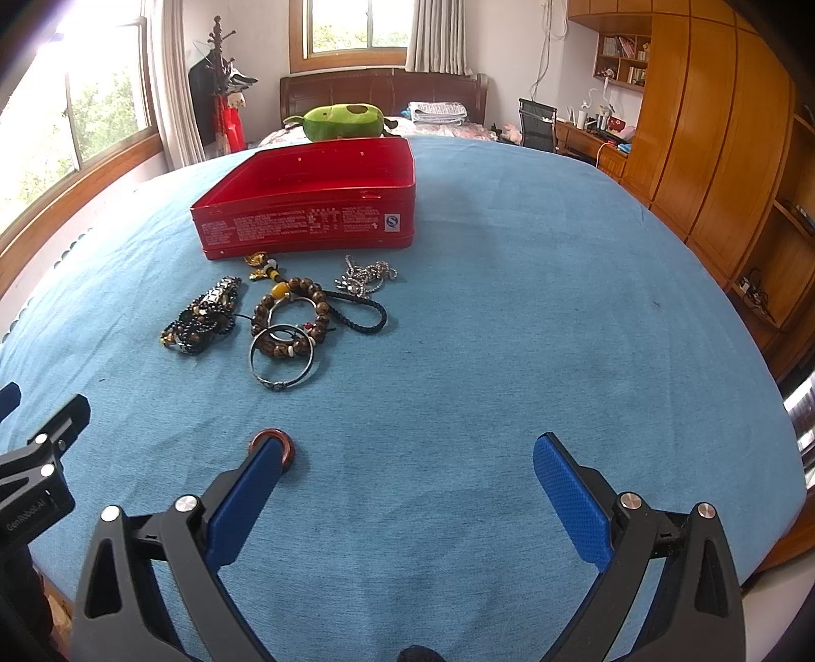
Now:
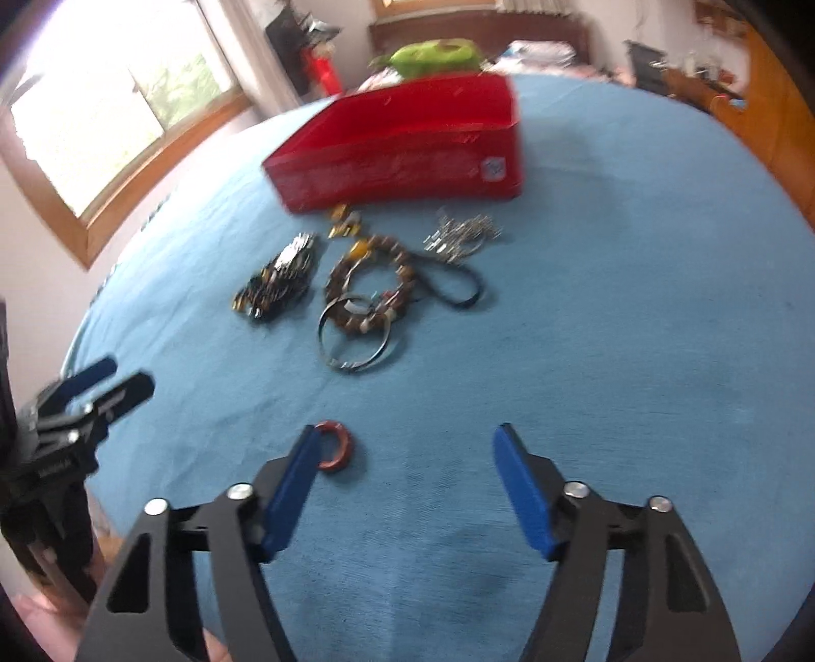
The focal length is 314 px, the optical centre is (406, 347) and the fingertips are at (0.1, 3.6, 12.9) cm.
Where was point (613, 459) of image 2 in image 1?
[512, 431]
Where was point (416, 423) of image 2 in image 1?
[345, 423]
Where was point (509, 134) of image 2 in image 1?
[406, 193]
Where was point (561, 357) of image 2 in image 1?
[455, 361]
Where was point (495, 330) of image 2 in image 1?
[399, 347]
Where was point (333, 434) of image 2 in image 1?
[277, 439]
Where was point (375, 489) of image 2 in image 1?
[318, 483]
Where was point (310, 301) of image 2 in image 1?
[237, 333]
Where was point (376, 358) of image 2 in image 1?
[303, 377]
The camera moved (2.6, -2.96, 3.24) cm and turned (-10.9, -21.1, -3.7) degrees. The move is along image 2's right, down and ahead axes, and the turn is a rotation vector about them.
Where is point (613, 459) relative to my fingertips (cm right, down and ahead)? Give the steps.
Match in image 1: (512, 431)
Lens distortion: too large to triangulate
Depth ~ 12.4 cm
Right of the camera ~ 10.3 cm
Down from the camera ~ 5.6 cm
From the fingertips = (right, down, depth) - fingertips = (10.3, 5.6, 12.4) - (0.1, 3.6, 12.9) = (10.2, 2.0, -0.5) cm
Is that point where the fingertips would close? no
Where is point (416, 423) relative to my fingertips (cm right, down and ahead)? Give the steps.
Match in image 1: (345, 423)
Lens distortion: small
Corrected for the turn = (345, 423) rotated by (10.9, 21.1, 3.7) degrees = (460, 361)
Parallax in y = 361 - 423 = -62 px
Pixels from centre = 361 - 347 = 14 px
Depth = (focal length * move down - pixels from centre * move ahead) / parallax = (314 * (-2.96) - 14 * 3.24) / (-62) = (-929.44 - 45.36) / (-62) = -974.8 / (-62) = 15.7 cm
Right of the camera = (x - centre x) * depth / focal length = (416 - 406) * 15.7 / 314 = 0.5 cm
Down from the camera = (y - centre y) * depth / focal length = (423 - 347) * 15.7 / 314 = 3.8 cm
From the fingertips = (right, down, depth) - fingertips = (0.5, 3.8, 15.7) - (0.1, 3.6, 12.9) = (0.4, 0.2, 2.8) cm
Is that point where the fingertips would close? no
